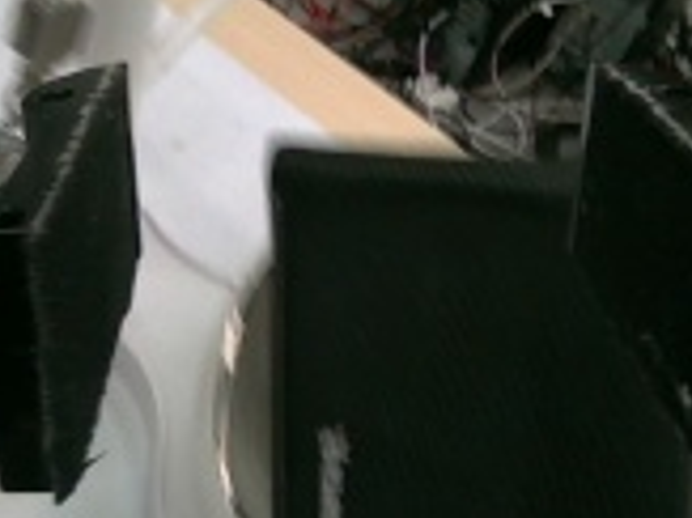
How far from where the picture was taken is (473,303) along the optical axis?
0.690ft

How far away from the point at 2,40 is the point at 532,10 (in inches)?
49.73

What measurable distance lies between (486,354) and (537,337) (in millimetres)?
12

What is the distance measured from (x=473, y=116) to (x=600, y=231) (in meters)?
1.452

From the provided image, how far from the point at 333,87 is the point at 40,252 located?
39.1 cm

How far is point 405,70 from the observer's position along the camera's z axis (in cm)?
156.6

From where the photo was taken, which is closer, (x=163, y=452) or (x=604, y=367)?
(x=604, y=367)

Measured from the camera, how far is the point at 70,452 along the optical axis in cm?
8.6

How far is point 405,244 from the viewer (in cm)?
20.8

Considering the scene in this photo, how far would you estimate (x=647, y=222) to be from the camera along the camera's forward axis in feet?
0.313

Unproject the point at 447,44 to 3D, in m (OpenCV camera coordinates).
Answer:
(0.172, -0.368, 1.569)

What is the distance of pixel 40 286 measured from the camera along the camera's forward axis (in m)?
0.076

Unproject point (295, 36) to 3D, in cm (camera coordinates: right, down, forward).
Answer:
(-2.7, -11.7, 47.8)

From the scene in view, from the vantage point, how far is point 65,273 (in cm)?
8.1

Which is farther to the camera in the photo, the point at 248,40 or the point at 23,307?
the point at 248,40

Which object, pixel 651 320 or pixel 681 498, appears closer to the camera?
pixel 651 320

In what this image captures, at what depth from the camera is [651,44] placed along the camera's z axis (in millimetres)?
1748
